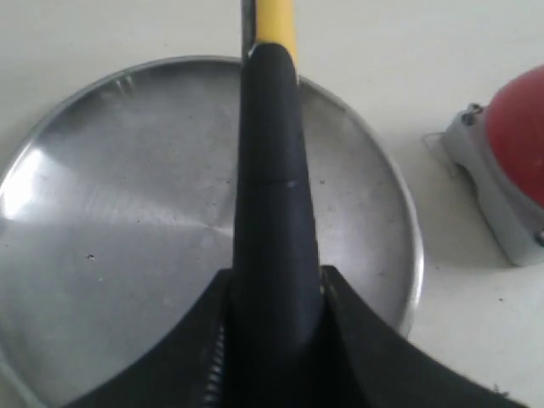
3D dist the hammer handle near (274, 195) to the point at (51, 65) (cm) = 21.3
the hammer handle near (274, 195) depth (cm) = 9.9
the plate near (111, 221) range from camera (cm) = 20.3
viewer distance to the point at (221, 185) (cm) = 21.7
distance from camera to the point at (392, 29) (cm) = 28.6
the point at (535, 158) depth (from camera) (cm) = 18.5
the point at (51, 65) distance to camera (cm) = 25.1
